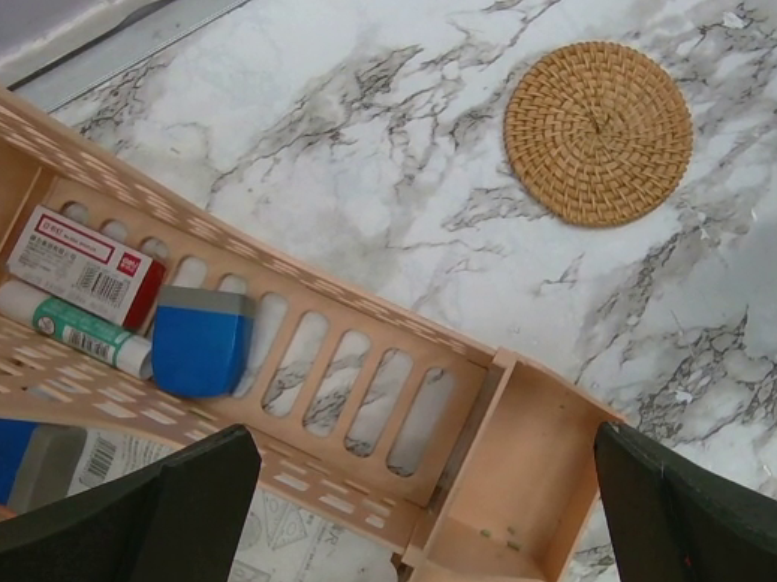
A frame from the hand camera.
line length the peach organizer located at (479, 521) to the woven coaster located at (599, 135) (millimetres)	210
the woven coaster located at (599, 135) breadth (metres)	0.099
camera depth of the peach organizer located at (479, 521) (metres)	0.300
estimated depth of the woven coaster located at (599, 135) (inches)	12.1
